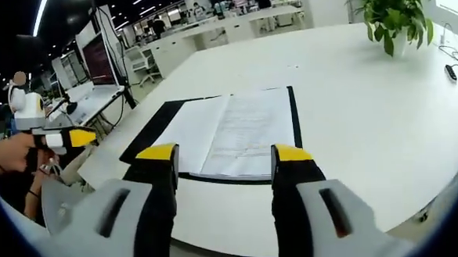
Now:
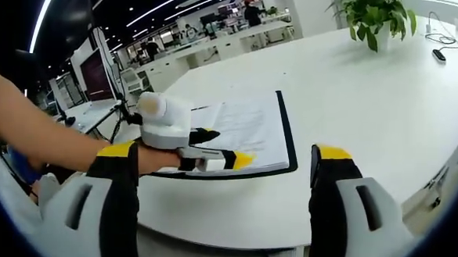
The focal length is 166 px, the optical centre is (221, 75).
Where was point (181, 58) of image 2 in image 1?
[188, 38]
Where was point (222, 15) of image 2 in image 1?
out of view
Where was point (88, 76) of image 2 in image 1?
[91, 60]
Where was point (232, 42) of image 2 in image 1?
[241, 24]
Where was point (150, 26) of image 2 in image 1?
[158, 3]
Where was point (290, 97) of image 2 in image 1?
[301, 95]
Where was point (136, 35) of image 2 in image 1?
[143, 12]
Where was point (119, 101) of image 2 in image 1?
[122, 88]
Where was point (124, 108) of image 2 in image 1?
[127, 94]
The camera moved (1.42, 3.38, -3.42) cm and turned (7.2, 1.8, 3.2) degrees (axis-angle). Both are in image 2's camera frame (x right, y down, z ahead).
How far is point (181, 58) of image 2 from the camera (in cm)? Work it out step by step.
Same point in image 1: (188, 38)
Lens distortion: small
Corrected for the turn = (188, 38) rotated by (-7.2, -1.8, -3.2) degrees = (182, 61)
Parallax in y = 61 - 58 = 3 px, too small to triangulate
Depth ≈ 297.0 cm
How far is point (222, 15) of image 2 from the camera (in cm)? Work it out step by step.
Same point in image 1: out of view, so can't triangulate
Depth ≈ 513.0 cm
